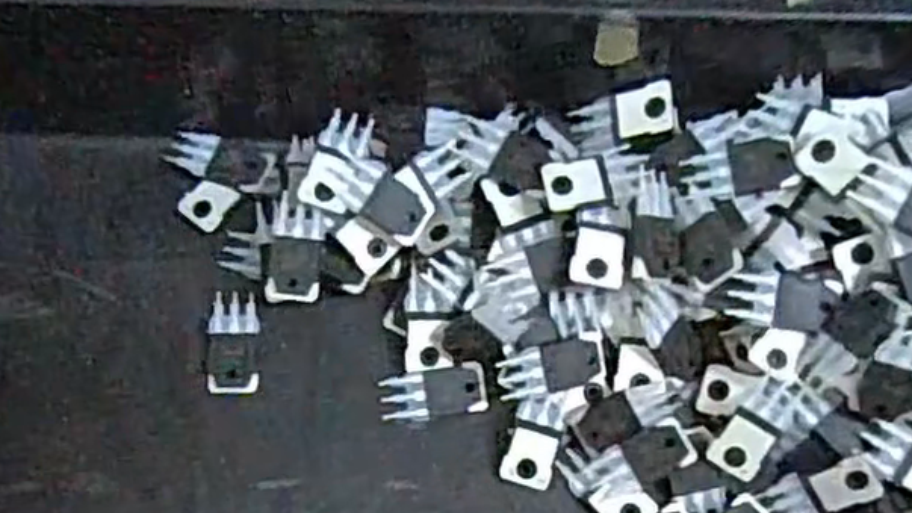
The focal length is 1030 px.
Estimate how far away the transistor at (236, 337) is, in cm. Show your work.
Edge pixels: (233, 291), (232, 396)
Physical span ≈ 3.4 cm
Apparent span = √((233 - 232)² + (396 - 291)²) = 105 px
Depth = focal length × physical span / apparent span = 1030 × 3.4 / 105 = 33.4 cm
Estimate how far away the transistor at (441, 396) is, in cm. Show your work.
Edge pixels: (381, 404), (487, 384)
Physical span ≈ 3.5 cm
Apparent span = √((487 - 381)² + (404 - 384)²) = 108 px
Depth = focal length × physical span / apparent span = 1030 × 3.5 / 108 = 33.4 cm
